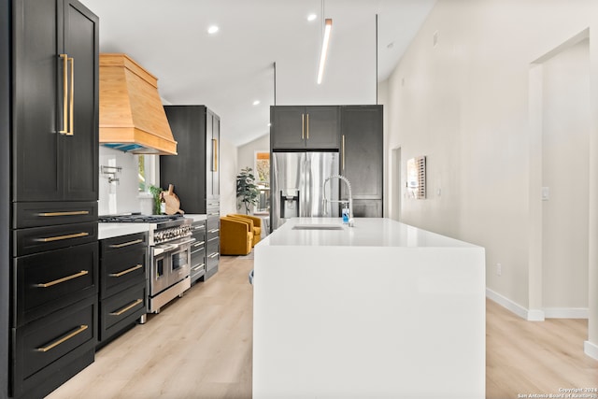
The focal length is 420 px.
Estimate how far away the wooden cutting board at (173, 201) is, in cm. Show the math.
Opposite edges: (169, 184), (180, 214)
True size ≈ 41.2 cm
Size in pixels = sqrt((180 - 169)^2 + (214 - 184)^2) = 32 px
Depth = focal length * true size / size in pixels = 420 * 41.2 / 32 = 540.8 cm
